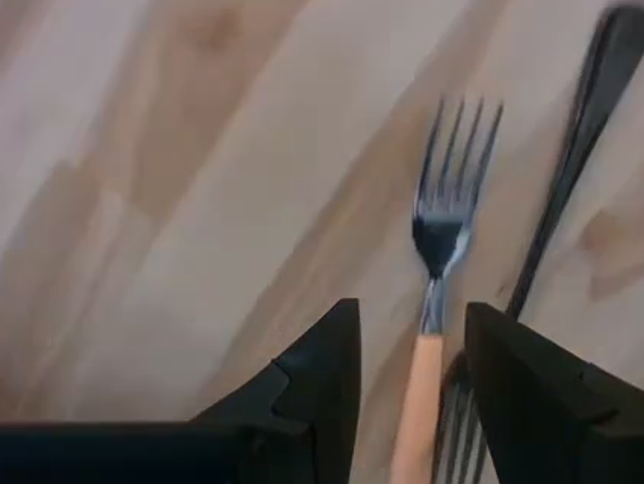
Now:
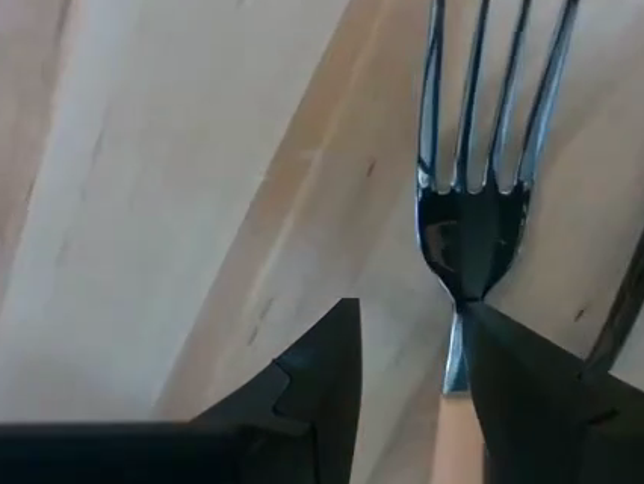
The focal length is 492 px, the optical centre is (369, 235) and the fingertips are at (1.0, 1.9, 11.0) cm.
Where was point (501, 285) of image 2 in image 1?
[456, 269]
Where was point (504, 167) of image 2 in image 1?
[462, 197]
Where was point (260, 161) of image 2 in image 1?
[327, 187]
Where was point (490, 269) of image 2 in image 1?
[451, 260]
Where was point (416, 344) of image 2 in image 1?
[405, 305]
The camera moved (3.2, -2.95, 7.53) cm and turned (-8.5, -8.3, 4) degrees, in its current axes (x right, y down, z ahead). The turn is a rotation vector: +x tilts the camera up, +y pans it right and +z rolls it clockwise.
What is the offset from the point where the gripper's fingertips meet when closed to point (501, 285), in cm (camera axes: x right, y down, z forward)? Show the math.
Same point in image 1: (456, 269)
Lens distortion: small
Corrected for the turn = (456, 269) rotated by (8.5, 8.3, -4) degrees = (532, 187)
Disparity in y = 187 - 285 = -98 px
Pixels from centre = 187 - 235 = -48 px
Depth = (focal length × move down - pixels from centre × move ahead) / disparity = (492 × (-2.95) - (-48) × 7.53) / (-98) = (-1451.4 - (-361.44)) / (-98) = -1089.96 / (-98) = 11.1 cm
Right of the camera = (x - centre x) × depth / focal length = (501 - 369) × 11.1 / 492 = 3.0 cm
Down from the camera = (y - centre y) × depth / focal length = (285 - 235) × 11.1 / 492 = 1.1 cm
Offset = (right, down, depth) - fingertips = (3.0, 1.1, 11.1) - (1.0, 1.9, 11.0) = (2.0, -0.8, 0.1) cm
Between the fingers? yes
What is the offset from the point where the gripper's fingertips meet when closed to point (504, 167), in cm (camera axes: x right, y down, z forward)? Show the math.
Same point in image 1: (462, 197)
Lens distortion: small
Corrected for the turn = (462, 197) rotated by (8.5, 8.3, -4) degrees = (536, 110)
Disparity in y = 110 - 167 = -57 px
Pixels from centre = 110 - 235 = -125 px
Depth = (focal length × move down - pixels from centre × move ahead) / disparity = (492 × (-2.95) - (-125) × 7.53) / (-57) = (-1451.4 - (-941.25)) / (-57) = -510.15 / (-57) = 8.9 cm
Right of the camera = (x - centre x) × depth / focal length = (504 - 369) × 8.9 / 492 = 2.4 cm
Down from the camera = (y - centre y) × depth / focal length = (167 - 235) × 8.9 / 492 = -1.2 cm
Offset = (right, down, depth) - fingertips = (2.4, -1.2, 8.9) - (1.0, 1.9, 11.0) = (1.4, -3.1, -2.1) cm
Between the fingers? no
